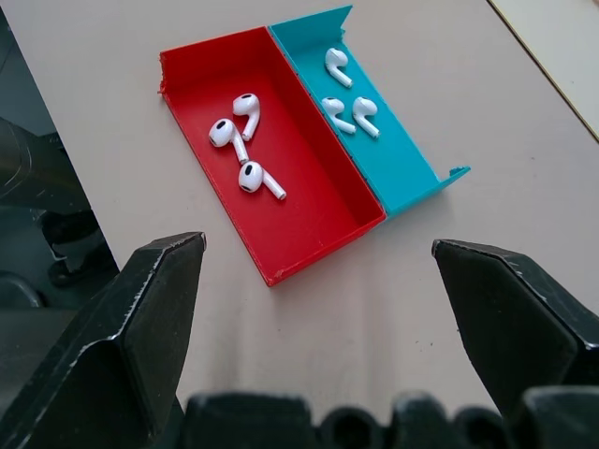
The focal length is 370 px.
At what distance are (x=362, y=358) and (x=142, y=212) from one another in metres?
0.148

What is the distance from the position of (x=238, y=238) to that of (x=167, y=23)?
164mm

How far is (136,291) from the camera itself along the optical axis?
2.50 inches

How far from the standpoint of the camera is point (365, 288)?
0.729 ft

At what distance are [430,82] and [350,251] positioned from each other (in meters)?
0.163

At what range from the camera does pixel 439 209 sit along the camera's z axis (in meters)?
0.254

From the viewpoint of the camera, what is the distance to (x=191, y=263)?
0.090m

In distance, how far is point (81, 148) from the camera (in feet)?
0.706

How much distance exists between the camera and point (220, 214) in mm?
219

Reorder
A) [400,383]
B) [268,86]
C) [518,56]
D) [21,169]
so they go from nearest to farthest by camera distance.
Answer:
[400,383]
[268,86]
[518,56]
[21,169]

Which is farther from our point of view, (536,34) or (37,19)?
(536,34)

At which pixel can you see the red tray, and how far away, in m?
[319,201], 0.232 m

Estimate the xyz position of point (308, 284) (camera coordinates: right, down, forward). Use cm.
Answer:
(0.7, 3.5, 21.6)

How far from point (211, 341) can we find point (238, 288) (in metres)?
0.031

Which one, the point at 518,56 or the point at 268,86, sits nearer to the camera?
the point at 268,86

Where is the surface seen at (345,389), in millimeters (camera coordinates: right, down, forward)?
(27, 90, 200)

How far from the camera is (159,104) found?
236 mm

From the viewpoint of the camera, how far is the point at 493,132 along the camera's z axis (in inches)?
11.51
